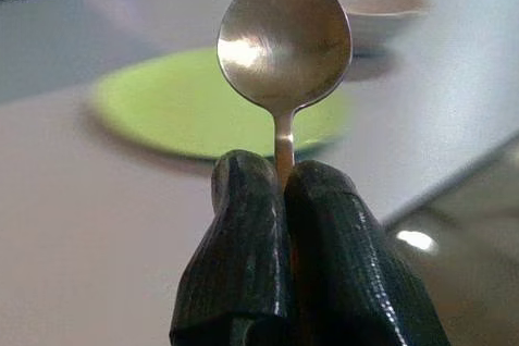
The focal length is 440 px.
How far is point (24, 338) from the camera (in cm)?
21.8
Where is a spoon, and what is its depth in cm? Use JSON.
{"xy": [285, 39], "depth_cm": 13.1}
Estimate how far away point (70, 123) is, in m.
0.39
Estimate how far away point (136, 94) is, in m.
0.41
